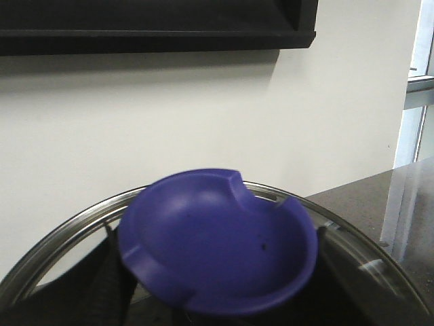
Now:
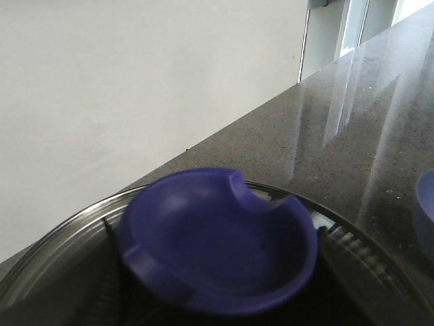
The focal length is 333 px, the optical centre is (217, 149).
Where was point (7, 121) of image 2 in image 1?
[179, 162]
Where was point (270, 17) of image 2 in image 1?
[365, 113]
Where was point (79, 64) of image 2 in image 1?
[222, 134]
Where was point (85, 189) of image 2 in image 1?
hidden
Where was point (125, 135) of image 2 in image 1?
hidden
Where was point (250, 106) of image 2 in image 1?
[342, 181]
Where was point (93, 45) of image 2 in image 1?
[232, 124]
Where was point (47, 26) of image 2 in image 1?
[210, 112]
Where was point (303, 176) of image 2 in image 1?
[376, 240]
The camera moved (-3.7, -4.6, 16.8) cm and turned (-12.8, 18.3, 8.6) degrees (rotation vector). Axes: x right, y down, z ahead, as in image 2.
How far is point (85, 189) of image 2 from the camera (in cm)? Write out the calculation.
Same point in image 1: hidden, so can't triangulate
Depth ≈ 38.4 cm
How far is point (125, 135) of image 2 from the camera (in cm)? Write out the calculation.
Same point in image 1: hidden, so can't triangulate
Depth ≈ 40.4 cm
